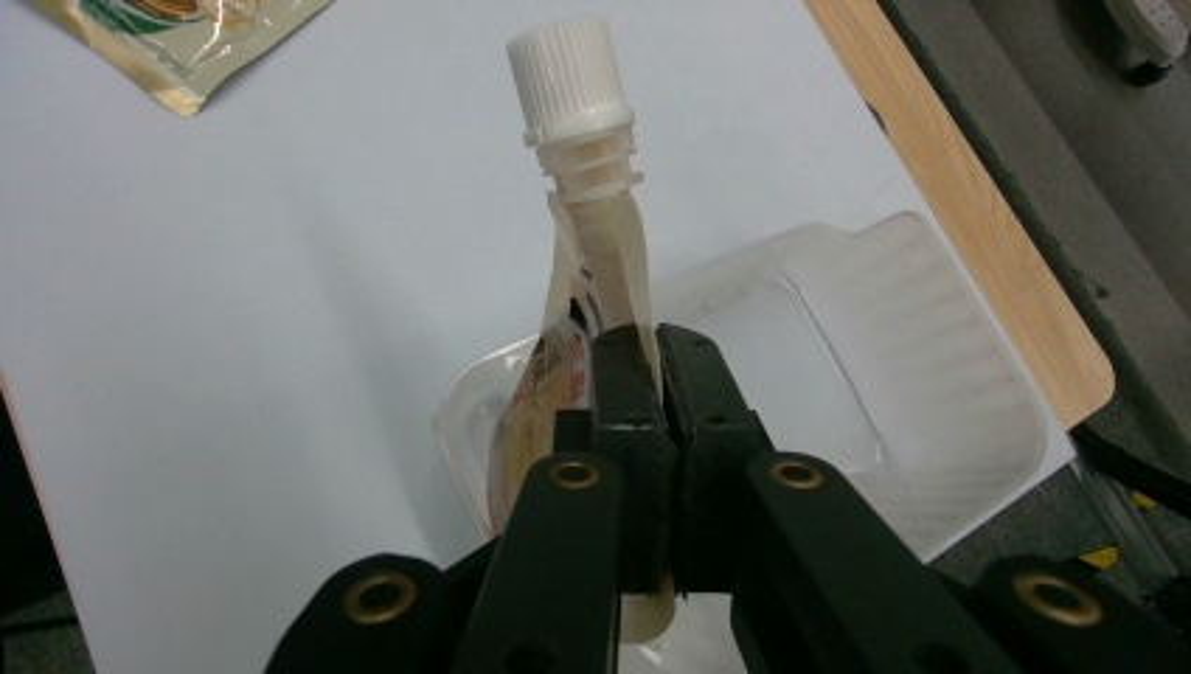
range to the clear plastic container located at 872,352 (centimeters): 33
